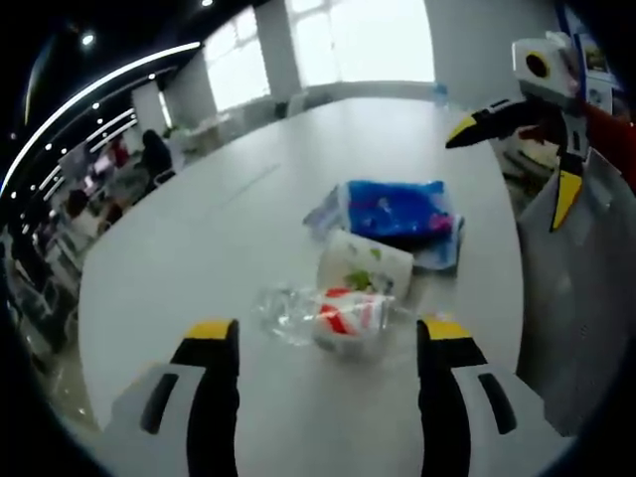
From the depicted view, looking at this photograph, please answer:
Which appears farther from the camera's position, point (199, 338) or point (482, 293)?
point (482, 293)

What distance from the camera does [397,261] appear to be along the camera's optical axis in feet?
0.593

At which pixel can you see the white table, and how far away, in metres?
[229,210], 0.411 metres

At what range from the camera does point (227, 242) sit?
32.7 cm

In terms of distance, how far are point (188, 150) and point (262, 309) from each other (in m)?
3.420

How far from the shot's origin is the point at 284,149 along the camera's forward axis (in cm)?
66.0

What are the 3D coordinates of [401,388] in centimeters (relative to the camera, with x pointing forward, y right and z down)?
(13.8, 6.6, 13.4)

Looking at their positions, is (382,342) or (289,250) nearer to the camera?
(382,342)

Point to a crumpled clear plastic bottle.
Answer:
(333,315)

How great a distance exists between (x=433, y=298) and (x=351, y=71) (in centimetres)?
271.4

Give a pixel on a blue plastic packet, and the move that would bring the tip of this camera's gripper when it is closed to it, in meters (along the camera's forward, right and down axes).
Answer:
[397,210], offset (0.123, 0.089, -0.079)

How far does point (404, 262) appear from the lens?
18.0 cm

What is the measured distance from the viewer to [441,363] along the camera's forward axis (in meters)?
0.067

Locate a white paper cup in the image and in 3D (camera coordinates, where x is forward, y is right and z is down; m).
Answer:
(364,262), at (0.182, 0.033, 0.026)

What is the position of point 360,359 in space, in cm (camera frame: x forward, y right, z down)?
(16.8, 3.1, 11.6)

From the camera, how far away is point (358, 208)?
0.248 m

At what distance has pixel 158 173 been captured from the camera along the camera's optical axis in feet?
5.893

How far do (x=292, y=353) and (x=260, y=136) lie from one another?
99.4cm

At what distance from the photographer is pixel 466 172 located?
0.393 meters

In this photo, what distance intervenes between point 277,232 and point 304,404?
24.9 centimetres
